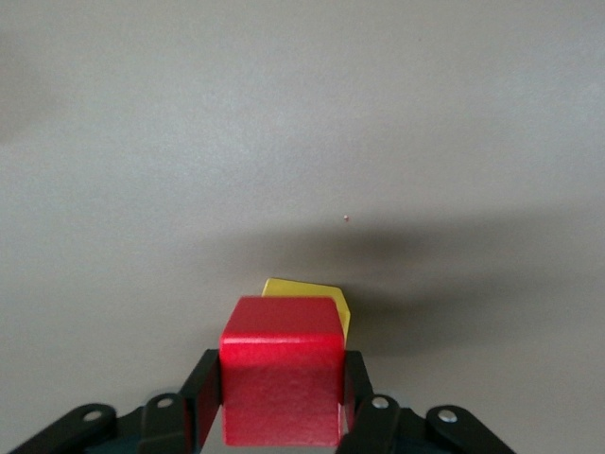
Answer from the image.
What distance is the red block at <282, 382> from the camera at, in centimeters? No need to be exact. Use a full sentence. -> The photo places the red block at <282, 382> at a depth of 15 cm.
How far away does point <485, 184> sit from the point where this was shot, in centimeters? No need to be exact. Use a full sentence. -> From where the picture was taken, point <485, 184> is about 23 cm away.
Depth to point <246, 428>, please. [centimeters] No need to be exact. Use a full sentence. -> Point <246, 428> sits 15 cm from the camera.
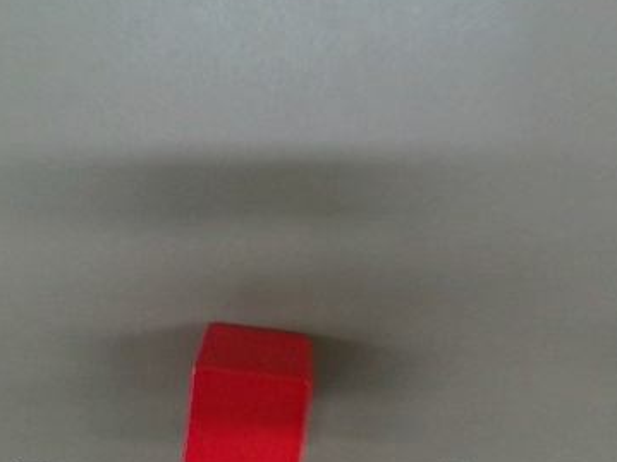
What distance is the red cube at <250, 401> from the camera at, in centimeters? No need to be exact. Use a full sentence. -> The photo places the red cube at <250, 401> at a depth of 28 cm.
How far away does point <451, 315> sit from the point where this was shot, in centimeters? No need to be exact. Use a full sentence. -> From where the picture was taken, point <451, 315> is about 32 cm away.
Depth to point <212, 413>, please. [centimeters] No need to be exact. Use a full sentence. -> Point <212, 413> sits 28 cm from the camera.
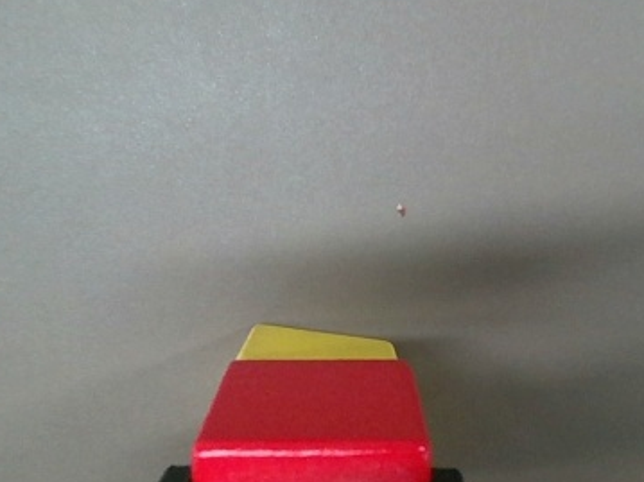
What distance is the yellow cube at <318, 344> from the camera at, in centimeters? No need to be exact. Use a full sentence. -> The photo places the yellow cube at <318, 344> at a depth of 23 cm.
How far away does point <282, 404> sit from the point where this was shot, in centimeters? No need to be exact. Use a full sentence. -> From where the picture was taken, point <282, 404> is about 16 cm away.
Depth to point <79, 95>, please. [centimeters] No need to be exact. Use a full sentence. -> Point <79, 95> sits 23 cm from the camera.
